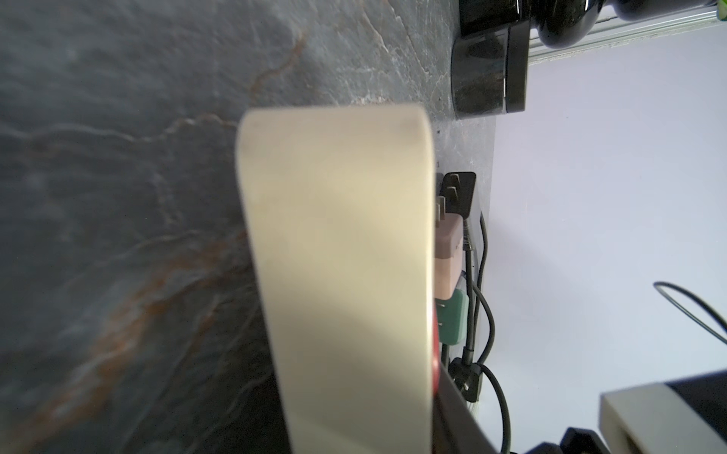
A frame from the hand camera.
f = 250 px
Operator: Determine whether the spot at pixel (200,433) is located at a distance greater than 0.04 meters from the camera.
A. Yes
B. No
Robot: A
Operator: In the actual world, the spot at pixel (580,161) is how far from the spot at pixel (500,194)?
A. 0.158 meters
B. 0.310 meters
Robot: A
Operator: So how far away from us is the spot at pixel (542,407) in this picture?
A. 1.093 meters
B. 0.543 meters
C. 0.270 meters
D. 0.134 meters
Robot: B
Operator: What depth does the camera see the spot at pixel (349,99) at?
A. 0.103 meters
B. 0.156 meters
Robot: A
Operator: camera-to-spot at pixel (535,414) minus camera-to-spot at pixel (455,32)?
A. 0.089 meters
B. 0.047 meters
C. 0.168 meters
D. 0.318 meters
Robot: D
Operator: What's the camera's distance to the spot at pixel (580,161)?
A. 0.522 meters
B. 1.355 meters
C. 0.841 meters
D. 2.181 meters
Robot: A
